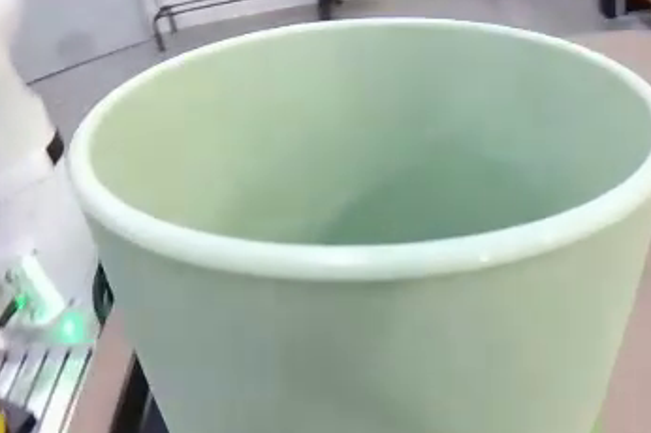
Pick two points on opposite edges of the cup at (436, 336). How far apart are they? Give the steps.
Actual size ~ 6.3 cm
Edge pixels: (130, 336), (623, 336)
Apparent size = 623 - 130 = 493 px
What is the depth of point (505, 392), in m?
0.073
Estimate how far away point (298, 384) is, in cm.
6.9
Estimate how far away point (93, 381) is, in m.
0.454
